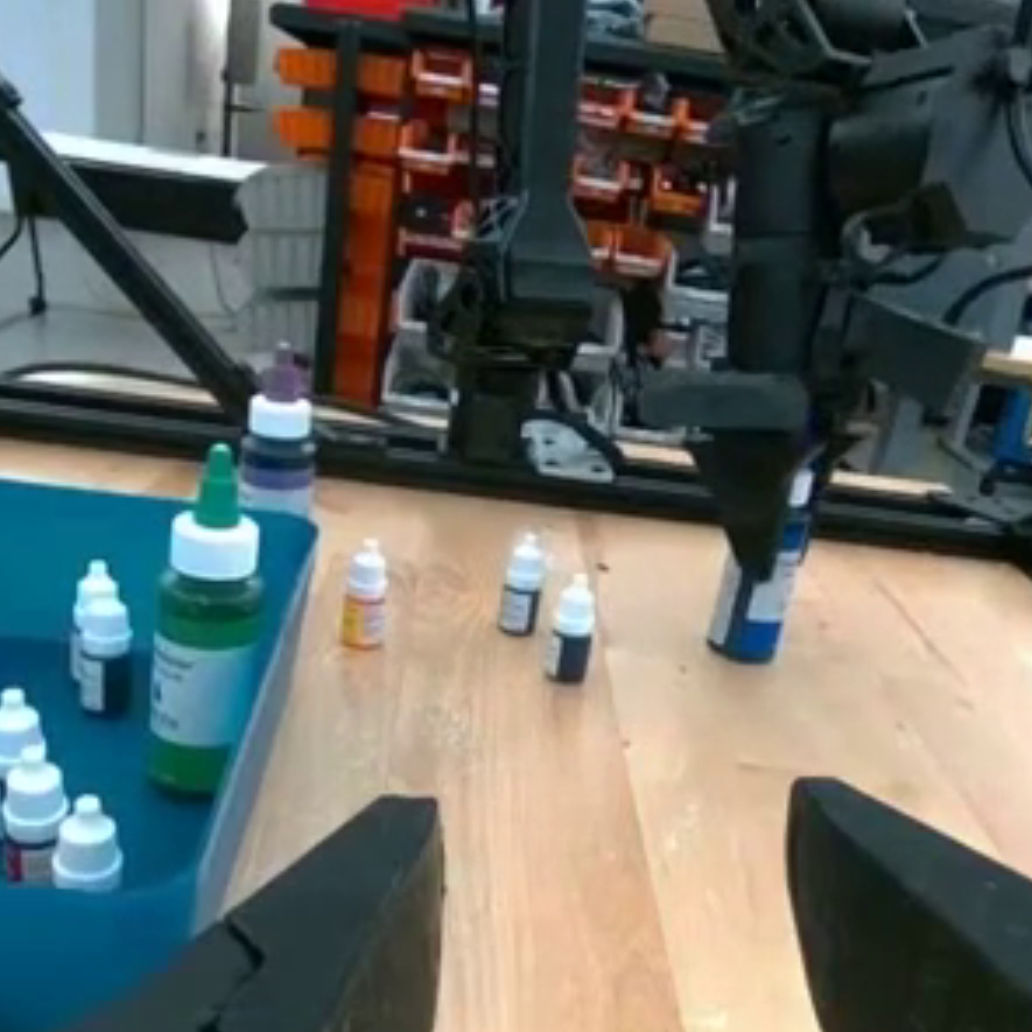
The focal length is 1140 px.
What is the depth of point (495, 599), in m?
0.582
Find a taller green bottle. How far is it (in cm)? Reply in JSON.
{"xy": [211, 585], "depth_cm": 34.4}
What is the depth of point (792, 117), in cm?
46.5
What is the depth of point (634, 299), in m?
2.271
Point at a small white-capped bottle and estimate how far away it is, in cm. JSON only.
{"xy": [89, 855], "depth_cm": 28.5}
